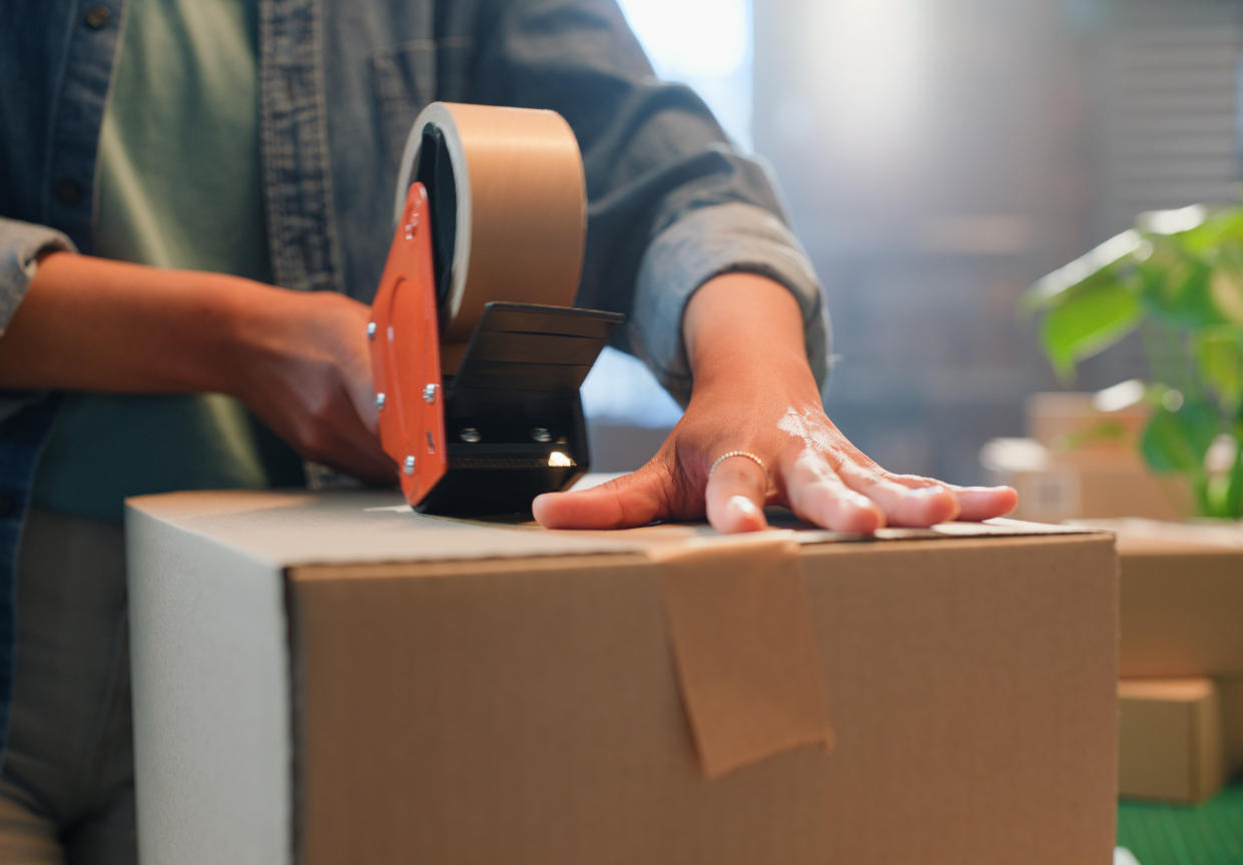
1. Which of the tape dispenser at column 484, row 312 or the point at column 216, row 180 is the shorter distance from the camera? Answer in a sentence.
Between the point at column 216, row 180 and the tape dispenser at column 484, row 312, the nearer to the camera turns out to be the tape dispenser at column 484, row 312.
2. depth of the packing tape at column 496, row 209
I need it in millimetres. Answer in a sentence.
From where the picture was taken, the packing tape at column 496, row 209 is about 539 mm away.
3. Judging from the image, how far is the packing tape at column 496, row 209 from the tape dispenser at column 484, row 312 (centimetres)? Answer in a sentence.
The actual distance between the packing tape at column 496, row 209 and the tape dispenser at column 484, row 312 is close to 4.8 cm.
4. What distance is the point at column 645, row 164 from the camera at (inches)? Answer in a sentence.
In camera coordinates, the point at column 645, row 164 has a depth of 30.7 in.
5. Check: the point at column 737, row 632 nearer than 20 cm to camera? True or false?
False
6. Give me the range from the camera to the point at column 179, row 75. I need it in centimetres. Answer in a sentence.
The range from the camera to the point at column 179, row 75 is 77.6 cm.
